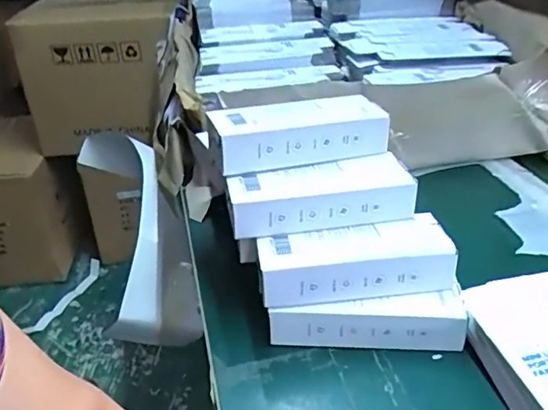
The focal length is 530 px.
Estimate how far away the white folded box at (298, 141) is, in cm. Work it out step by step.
Edges: (209, 144), (390, 123)
Physical size ≈ 17.1 cm
Size in the image = sqrt((390 - 209)^2 + (144 - 123)^2) = 182 px
Depth = focal length * physical size / size in the image = 530 * 17.1 / 182 = 49.8 cm
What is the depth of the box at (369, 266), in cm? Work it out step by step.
Edges: (260, 271), (456, 248)
Physical size ≈ 16.8 cm
Size in the image = sqrt((456 - 260)^2 + (271 - 248)^2) = 197 px
Depth = focal length * physical size / size in the image = 530 * 16.8 / 197 = 45.2 cm
